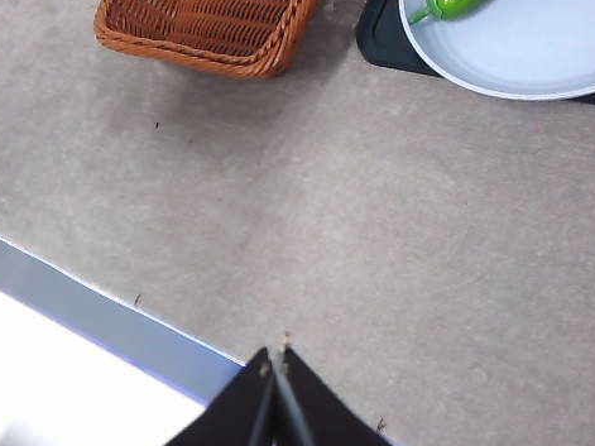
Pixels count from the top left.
Input: Let me know the depth of the surface at x=551, y=311. Tell me briefly.
Output: About 34.3cm.
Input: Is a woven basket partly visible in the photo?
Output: Yes, a woven basket is partly visible.
Input: Work out how far the surface at x=204, y=445 is from the camera's viewpoint. Tell me briefly.
Output: Estimated at 8.4cm.
Input: The brown wicker basket @ x=216, y=14 closer than 30cm to the lens?
Output: no
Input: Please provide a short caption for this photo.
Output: Robot gripper above a tabletop with kitchen items
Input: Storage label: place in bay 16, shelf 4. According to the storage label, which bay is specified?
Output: Bay 16
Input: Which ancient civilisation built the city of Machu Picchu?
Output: The Inca civilisation
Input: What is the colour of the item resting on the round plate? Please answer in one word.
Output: Green
